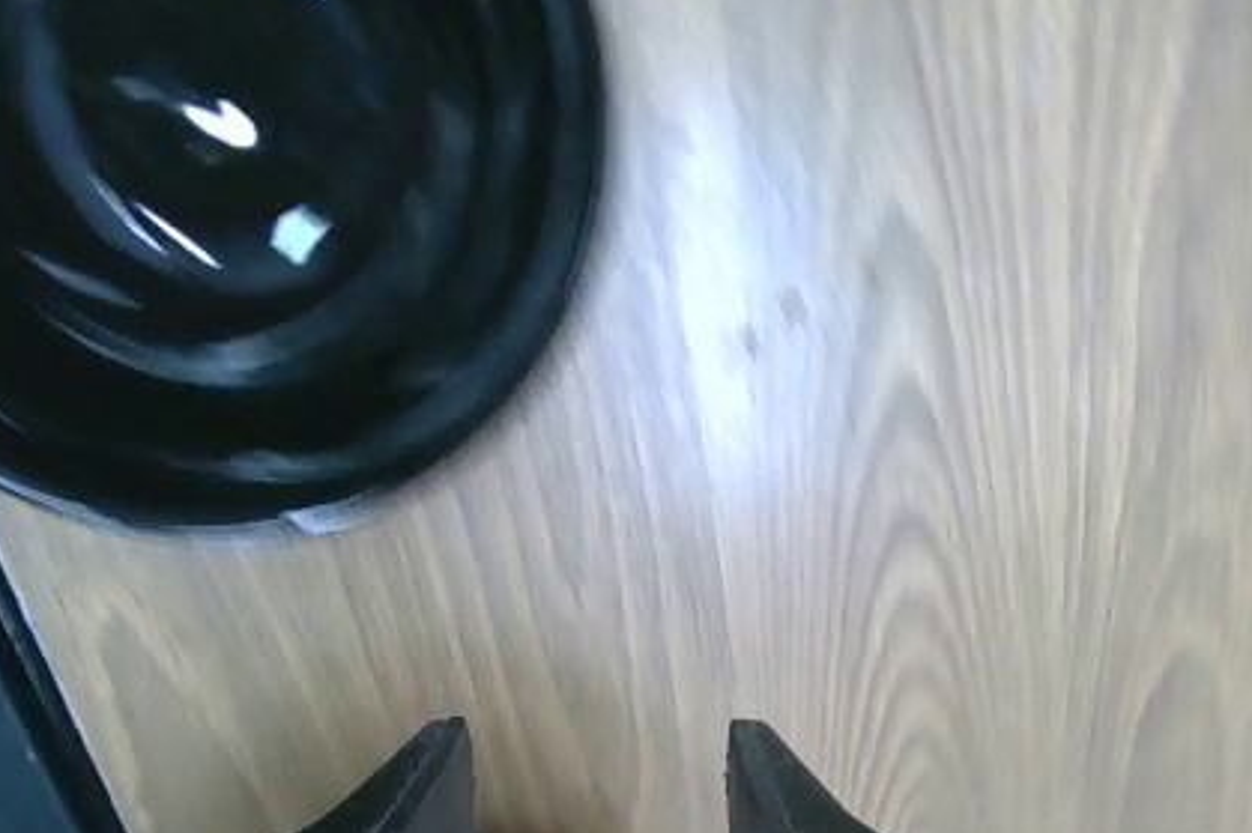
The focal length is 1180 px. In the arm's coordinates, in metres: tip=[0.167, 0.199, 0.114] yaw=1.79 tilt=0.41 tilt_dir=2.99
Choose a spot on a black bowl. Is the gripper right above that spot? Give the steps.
Black bowl: at (174, 189)
Going straight down, the gripper lands at: (535, 452)
Gap right in the picture ≈ -0.058 m
Gap up in the picture ≈ 0.056 m
Picture right, in the arm's axes = (cos(yaw), sin(yaw)) = (cos(1.79), sin(1.79)) = (-0.217, 0.976)
Picture up, in the arm's axes = (-sin(yaw), cos(yaw)) = (-0.976, -0.217)
Move = gap right · picture right + gap up · picture up = -0.058 · (-0.217, 0.976) + 0.056 · (-0.976, -0.217) = (-0.042, -0.069) m
Goal = tip + move = (0.167, 0.199) + (-0.042, -0.069) = (0.125, 0.130) m
Distance to move = √((-0.042)² + (-0.069)²) = 0.081 m
Lined up (within 0.02 m)? 0.081 ≥ 0.02, so no
